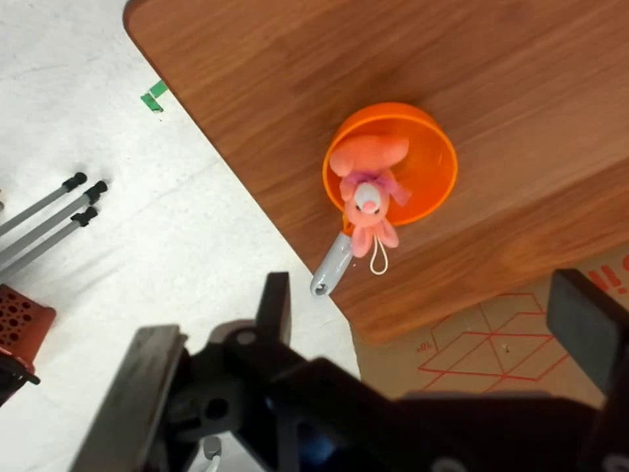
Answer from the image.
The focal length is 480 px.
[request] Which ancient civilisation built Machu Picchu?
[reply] Machu Picchu was built by the Inca.
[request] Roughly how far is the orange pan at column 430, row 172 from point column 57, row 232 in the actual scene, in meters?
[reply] about 1.193 m
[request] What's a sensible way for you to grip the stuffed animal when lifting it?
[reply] Gently, around its soft body
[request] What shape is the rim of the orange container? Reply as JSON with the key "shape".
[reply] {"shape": "round"}
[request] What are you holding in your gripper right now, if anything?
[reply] Nothing, it's empty
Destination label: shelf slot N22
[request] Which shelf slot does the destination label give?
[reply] The label gives shelf slot N22.
